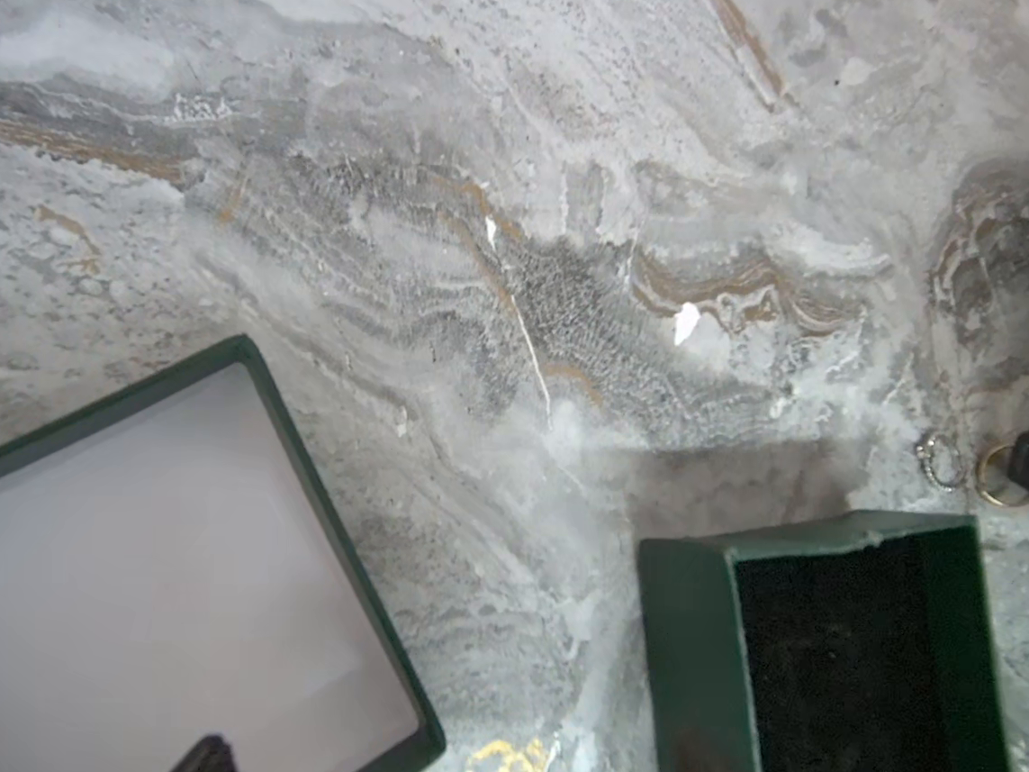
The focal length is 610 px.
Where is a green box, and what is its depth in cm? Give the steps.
Location: (814, 630)
Edges: (658, 742), (997, 696)
Size in pixels = √((997 - 658)² + (742 - 696)²) = 342 px
Physical size ≈ 8.1 cm
Distance from the camera = focal length · physical size / size in pixels = 610 · 8.1 / 342 = 14.4 cm
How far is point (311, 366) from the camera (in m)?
0.136
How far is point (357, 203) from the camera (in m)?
0.144
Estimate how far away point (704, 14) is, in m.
0.186
